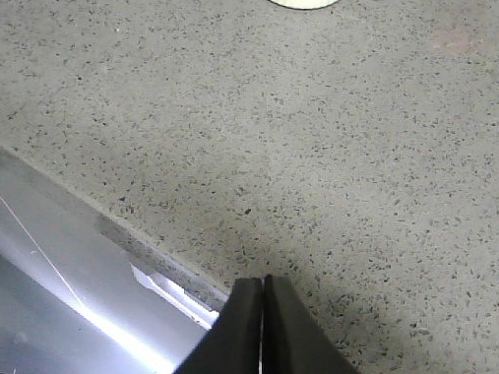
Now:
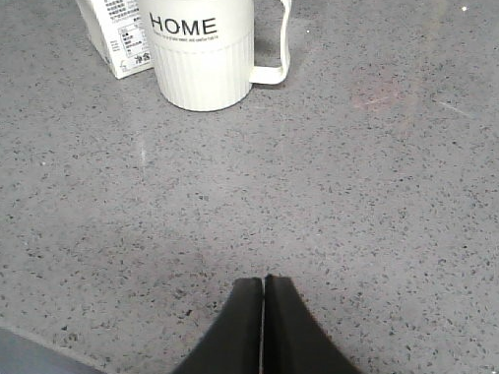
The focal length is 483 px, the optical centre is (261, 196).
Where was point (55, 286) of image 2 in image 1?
[117, 157]
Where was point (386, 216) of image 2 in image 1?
[470, 158]
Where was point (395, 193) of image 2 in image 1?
[484, 137]
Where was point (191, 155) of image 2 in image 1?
[271, 53]
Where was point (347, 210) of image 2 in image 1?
[430, 144]
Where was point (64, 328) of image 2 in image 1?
[122, 199]
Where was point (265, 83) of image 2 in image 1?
out of view
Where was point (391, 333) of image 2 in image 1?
[453, 276]
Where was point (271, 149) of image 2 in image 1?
[357, 63]
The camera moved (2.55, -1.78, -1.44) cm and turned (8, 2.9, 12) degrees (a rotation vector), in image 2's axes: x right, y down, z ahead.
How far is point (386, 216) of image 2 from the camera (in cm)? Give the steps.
Match in image 1: (470, 158)
Lens distortion: small
Without the rotation = (470, 158) rotated by (-8, -2.9, -12) degrees = (435, 186)
Shift in x = 435 − 386 = 49 px
Pixels from centre = 435 − 261 = 174 px
Depth = (focal length × move right − pixels from centre × move ahead) / shift = (483 × 2.55 − 174 × (-1.44)) / 49 = (1231.65 − (-250.56)) / 49 = 1482.21 / 49 = 30.2 cm
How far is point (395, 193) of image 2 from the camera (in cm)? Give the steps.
Match in image 1: (484, 137)
Lens distortion: small
Without the rotation = (484, 137) rotated by (-8, -2.9, -12) degrees = (443, 164)
Shift in x = 443 − 395 = 48 px
Pixels from centre = 443 − 261 = 182 px
Depth = (focal length × move right − pixels from centre × move ahead) / shift = (483 × 2.55 − 182 × (-1.44)) / 48 = (1231.65 − (-262.08)) / 48 = 1493.73 / 48 = 31.1 cm
